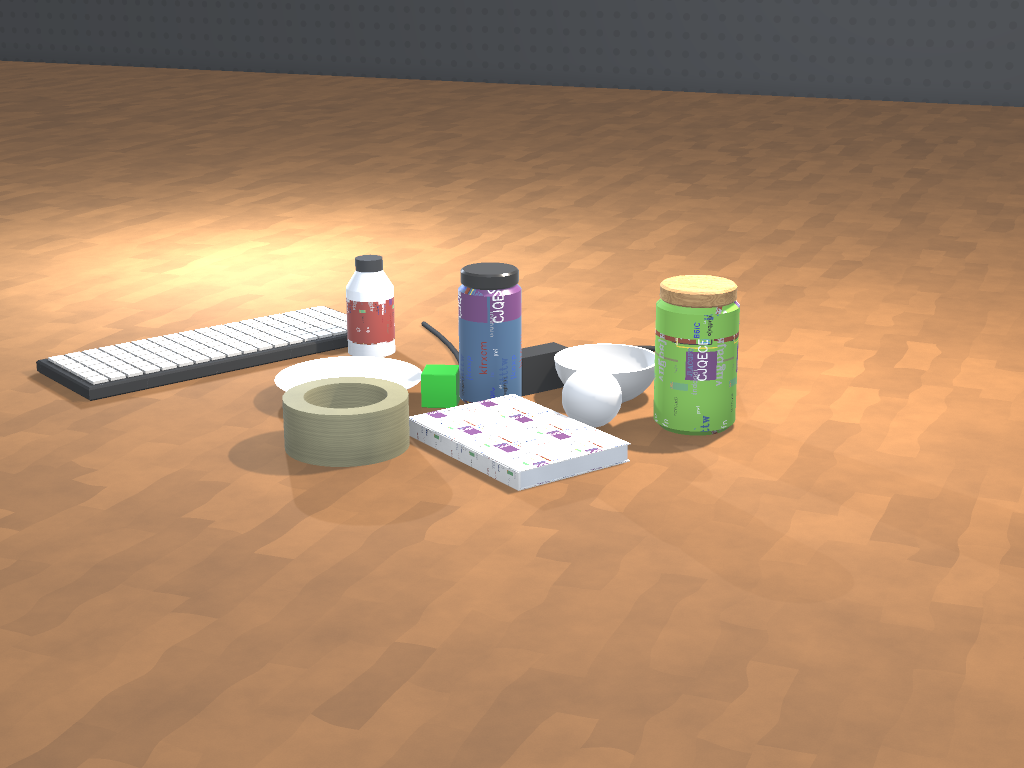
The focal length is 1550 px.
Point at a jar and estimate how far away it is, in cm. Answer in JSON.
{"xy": [696, 354], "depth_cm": 140.6}
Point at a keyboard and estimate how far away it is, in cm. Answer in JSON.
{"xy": [197, 353], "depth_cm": 164.1}
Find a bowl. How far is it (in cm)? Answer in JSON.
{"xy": [611, 363], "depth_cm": 158.1}
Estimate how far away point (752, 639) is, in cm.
104.0
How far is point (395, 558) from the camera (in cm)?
117.0
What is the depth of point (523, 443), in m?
1.366
